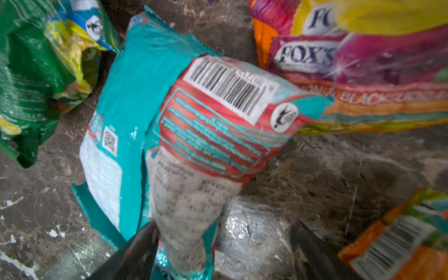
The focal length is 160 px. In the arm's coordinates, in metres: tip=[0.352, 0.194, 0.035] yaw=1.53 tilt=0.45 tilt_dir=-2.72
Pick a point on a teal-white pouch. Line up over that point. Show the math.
Teal-white pouch: pixel (145, 101)
Going straight down, the gripper lands at: (230, 208)
Offset right in the picture ≈ -0.033 m
Offset up in the picture ≈ 0.068 m
Picture right, in the arm's axes = (cos(yaw), sin(yaw)) = (cos(1.53), sin(1.53)) = (0.041, 0.999)
Picture up, in the arm's axes = (-sin(yaw), cos(yaw)) = (-0.999, 0.041)
Move = offset right * picture right + offset up * picture up = -0.033 * (0.041, 0.999) + 0.068 * (-0.999, 0.041) = (-0.069, -0.030) m
New position = tip + move = (0.352, 0.194) + (-0.069, -0.030) = (0.283, 0.164) m
Distance to move = sqrt((-0.069)^2 + (-0.030)^2) = 0.075 m
Lined up already (within 0.02 m)? 0.075 >= 0.02, so no
